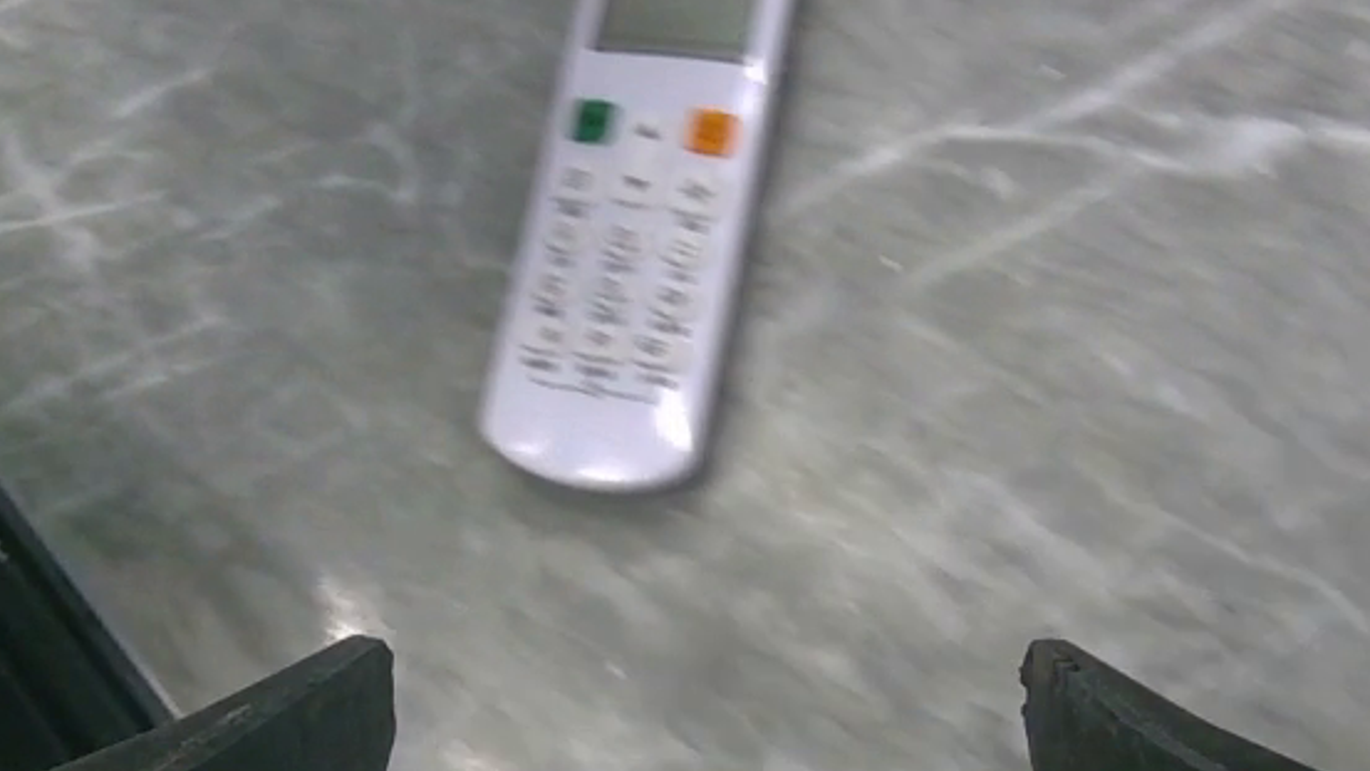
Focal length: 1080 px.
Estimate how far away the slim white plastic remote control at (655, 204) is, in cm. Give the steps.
Actual span ≈ 4.9 cm
Endpoints: (535, 179), (751, 225)
Apparent span = √((751 - 535)² + (225 - 179)²) = 221 px
Depth = focal length · actual span / apparent span = 1080 · 4.9 / 221 = 23.9 cm
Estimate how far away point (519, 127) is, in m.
0.256
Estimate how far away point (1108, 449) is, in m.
0.228
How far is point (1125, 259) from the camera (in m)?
0.235
